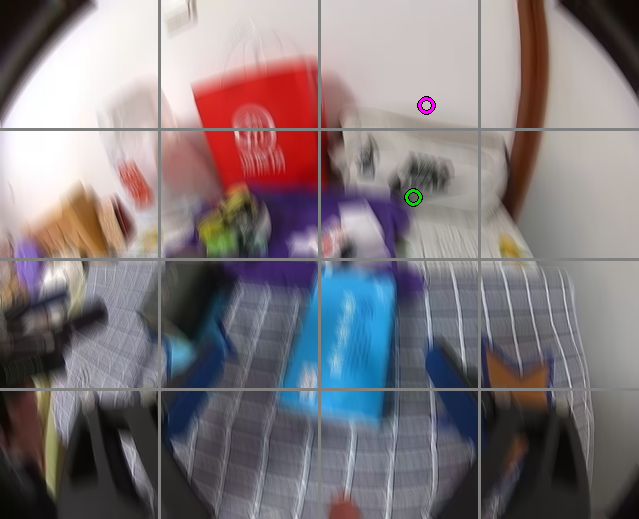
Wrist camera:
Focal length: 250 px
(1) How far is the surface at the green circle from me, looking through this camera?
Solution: Somewhere near 40.7 cm.
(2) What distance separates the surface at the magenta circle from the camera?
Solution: 42.1 cm, roughly.
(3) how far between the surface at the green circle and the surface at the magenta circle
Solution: It's about 24.6 cm.
